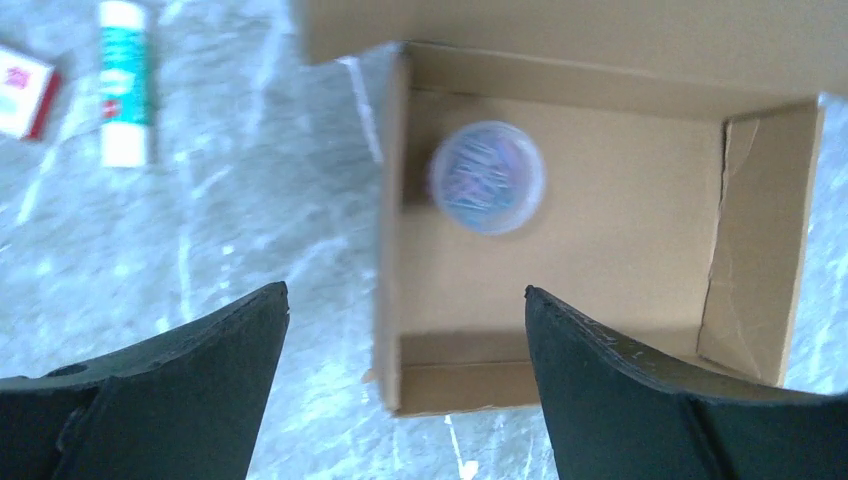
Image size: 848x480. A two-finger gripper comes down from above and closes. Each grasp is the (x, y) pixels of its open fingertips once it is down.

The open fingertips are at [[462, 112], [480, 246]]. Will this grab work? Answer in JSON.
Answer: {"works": true}

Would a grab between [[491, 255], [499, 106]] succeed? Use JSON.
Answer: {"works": true}

